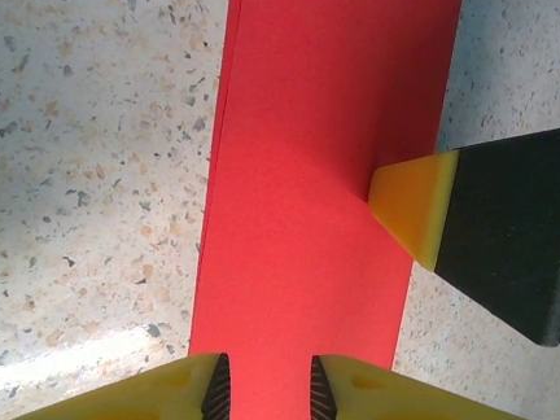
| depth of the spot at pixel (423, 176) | 6.0 inches |
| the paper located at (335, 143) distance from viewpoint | 6.8 inches |
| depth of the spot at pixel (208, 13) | 5.0 inches |
